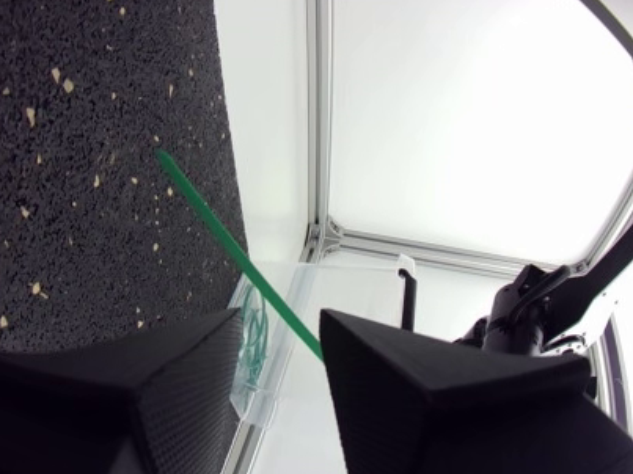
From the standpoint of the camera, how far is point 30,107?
94mm

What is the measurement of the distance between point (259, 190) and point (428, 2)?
1.375 ft

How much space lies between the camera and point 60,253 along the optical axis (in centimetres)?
12.6

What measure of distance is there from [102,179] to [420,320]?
72.0cm

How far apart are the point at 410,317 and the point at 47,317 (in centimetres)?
27.7

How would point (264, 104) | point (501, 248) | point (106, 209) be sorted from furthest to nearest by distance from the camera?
point (501, 248)
point (264, 104)
point (106, 209)

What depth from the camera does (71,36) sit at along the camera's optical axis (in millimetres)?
103

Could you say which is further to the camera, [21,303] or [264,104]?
[264,104]

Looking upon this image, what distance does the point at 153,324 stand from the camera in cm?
21.5

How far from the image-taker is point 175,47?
0.179 meters

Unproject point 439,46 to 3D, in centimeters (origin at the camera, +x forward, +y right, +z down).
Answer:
(52.8, 21.8, -32.4)

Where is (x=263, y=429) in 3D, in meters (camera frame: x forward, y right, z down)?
(0.550, -0.086, 0.334)

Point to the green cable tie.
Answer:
[215, 233]

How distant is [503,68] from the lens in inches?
20.56

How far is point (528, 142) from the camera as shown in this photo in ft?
1.986

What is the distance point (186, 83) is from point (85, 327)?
0.157 meters

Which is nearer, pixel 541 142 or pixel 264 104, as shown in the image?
pixel 264 104

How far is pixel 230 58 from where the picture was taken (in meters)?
0.272
